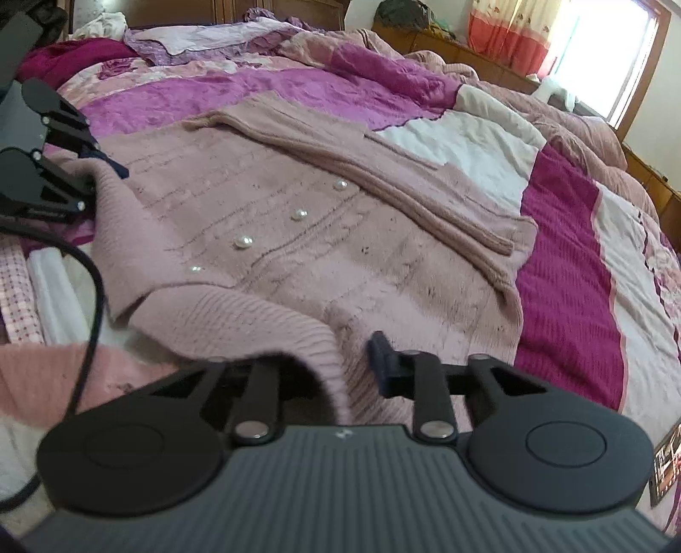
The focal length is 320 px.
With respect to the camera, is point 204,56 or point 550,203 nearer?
point 550,203

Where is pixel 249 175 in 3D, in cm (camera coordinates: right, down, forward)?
(-9.9, -9.0, 30.9)

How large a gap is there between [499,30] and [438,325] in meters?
2.795

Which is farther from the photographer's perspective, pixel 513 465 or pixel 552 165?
pixel 552 165

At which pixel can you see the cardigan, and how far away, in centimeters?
[319, 255], 25.3 centimeters

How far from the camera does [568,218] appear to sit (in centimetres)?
49.3

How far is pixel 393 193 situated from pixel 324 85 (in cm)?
46.8

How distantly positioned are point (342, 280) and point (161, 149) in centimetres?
25.8

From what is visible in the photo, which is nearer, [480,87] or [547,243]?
[547,243]

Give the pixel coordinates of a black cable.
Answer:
(98, 299)

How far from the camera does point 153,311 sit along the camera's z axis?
12.9 centimetres

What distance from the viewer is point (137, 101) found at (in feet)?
1.322

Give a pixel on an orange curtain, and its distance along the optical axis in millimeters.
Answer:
(515, 38), 1764 millimeters

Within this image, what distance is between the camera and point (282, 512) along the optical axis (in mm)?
36

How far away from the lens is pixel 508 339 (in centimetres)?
22.5

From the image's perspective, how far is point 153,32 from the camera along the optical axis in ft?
1.999

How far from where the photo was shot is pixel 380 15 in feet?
6.771

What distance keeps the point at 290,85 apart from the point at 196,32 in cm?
40.9

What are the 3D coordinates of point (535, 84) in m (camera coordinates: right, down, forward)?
(1.401, -1.317, 1.755)

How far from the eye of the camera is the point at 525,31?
5.510 ft
